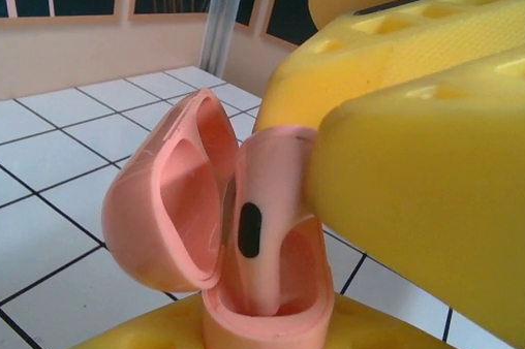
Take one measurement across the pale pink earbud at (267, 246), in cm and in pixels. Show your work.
Actual span ~ 2.9 cm
Endpoints: (262, 314), (278, 127)
Apparent span = sqrt((278 - 262)**2 + (314 - 127)**2) = 188 px
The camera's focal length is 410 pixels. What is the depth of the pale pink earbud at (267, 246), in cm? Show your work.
Distance = focal length * actual span / apparent span = 410 * 2.9 / 188 = 6.3 cm
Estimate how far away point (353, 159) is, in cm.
5.0
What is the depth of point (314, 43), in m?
0.074
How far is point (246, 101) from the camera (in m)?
0.774
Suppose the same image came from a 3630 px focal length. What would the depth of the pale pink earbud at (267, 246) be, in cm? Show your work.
Distance = focal length * actual span / apparent span = 3630 * 2.9 / 188 = 56.0 cm
